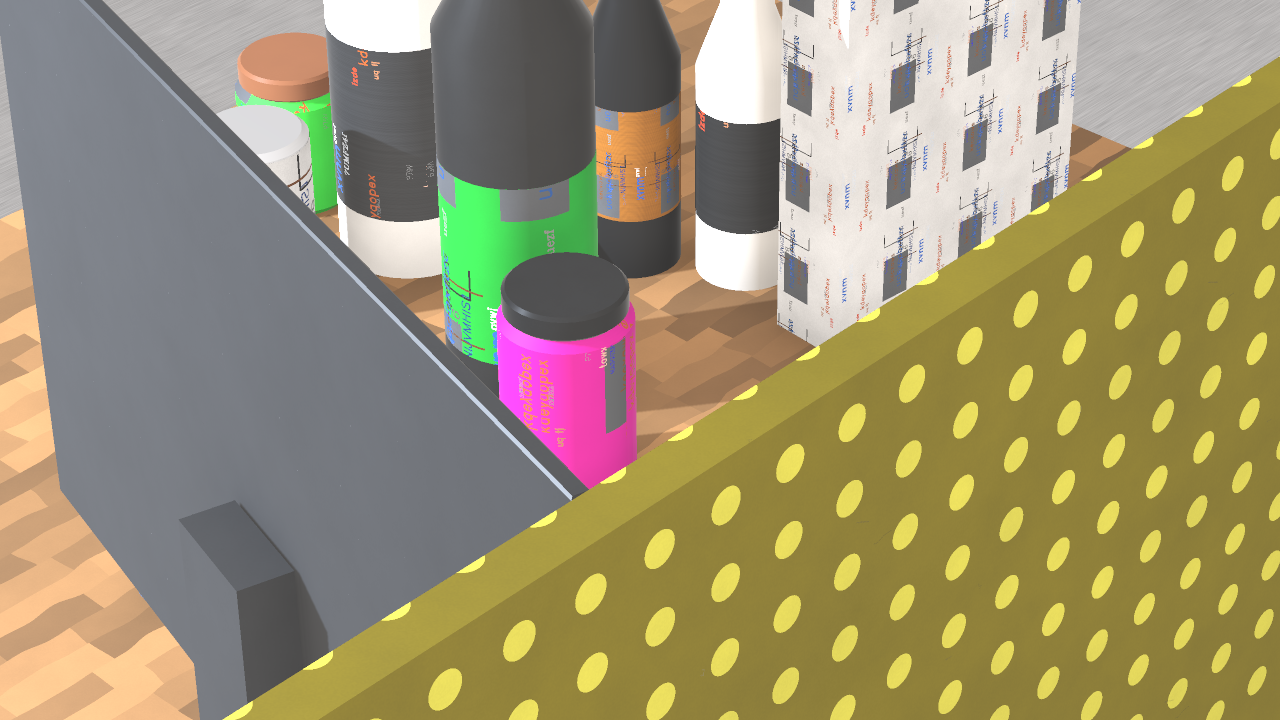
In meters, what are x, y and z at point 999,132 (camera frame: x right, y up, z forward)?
(0.210, 0.133, 1.932)

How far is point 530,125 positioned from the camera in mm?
1762

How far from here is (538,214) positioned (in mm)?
1794

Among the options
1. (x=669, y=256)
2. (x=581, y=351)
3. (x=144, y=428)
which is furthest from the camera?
(x=669, y=256)

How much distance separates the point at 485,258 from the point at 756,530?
761 millimetres

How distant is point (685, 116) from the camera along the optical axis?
2.16m

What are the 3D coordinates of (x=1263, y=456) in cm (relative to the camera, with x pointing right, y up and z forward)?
(25.0, -3.9, 132.8)

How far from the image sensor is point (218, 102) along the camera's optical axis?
3.53m

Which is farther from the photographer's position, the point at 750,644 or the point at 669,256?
the point at 669,256

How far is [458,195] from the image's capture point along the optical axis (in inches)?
70.84

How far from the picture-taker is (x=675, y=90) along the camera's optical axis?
1.94 meters

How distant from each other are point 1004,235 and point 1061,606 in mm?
173

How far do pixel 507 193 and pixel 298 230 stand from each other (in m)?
0.60

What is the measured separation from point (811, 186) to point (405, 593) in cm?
72.1

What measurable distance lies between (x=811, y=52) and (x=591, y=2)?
485 mm

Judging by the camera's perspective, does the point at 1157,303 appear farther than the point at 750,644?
Yes

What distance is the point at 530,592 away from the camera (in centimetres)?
98.8

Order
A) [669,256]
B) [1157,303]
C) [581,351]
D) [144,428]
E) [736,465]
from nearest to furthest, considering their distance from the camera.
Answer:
[736,465]
[1157,303]
[144,428]
[581,351]
[669,256]

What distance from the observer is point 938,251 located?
6.367 feet

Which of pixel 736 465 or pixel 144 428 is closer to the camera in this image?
pixel 736 465

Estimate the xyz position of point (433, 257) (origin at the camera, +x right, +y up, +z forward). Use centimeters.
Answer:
(-12.4, 6.2, 199.3)

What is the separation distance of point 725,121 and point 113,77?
656 mm

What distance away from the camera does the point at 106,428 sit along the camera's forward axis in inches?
58.15
